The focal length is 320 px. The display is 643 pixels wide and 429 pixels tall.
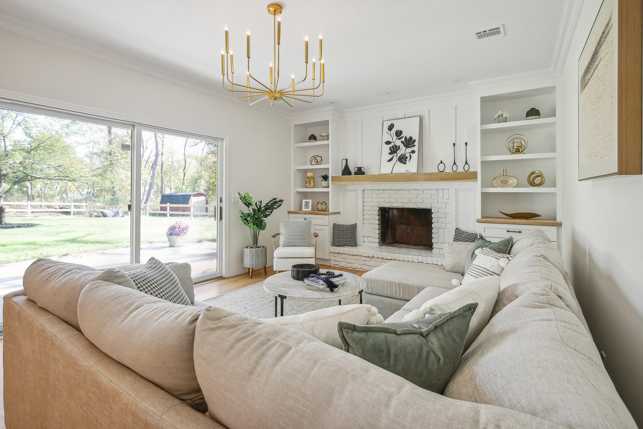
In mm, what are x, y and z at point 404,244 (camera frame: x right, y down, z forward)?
(1387, 509, 5418)

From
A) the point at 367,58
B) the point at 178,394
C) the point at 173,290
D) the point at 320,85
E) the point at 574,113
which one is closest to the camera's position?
the point at 178,394

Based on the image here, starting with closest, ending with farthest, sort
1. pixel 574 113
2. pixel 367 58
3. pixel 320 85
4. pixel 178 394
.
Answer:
1. pixel 178 394
2. pixel 574 113
3. pixel 367 58
4. pixel 320 85

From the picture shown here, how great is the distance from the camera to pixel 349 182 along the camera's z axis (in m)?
5.28

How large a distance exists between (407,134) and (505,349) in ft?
14.9

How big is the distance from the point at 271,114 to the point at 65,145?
2.93 metres

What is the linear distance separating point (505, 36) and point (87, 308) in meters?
3.65

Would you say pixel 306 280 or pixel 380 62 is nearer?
pixel 306 280

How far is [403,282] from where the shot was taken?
2.78m

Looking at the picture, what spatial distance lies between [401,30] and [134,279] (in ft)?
9.21

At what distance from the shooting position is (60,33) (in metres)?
2.87

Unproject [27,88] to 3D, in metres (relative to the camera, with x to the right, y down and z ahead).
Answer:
(-2.53, -1.08, 2.78)

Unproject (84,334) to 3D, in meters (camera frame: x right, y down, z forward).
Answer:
(-0.81, 0.41, 1.10)

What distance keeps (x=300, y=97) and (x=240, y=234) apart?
7.31 feet

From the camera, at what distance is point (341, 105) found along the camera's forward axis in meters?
5.15

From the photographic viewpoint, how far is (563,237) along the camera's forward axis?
11.5ft

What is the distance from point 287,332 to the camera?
75cm

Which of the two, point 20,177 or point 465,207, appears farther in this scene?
point 465,207

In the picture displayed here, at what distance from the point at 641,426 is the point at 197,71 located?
14.3ft

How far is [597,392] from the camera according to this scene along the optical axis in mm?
528

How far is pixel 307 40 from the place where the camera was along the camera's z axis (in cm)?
281

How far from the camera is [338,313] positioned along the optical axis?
39.0 inches

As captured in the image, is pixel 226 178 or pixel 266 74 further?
pixel 226 178
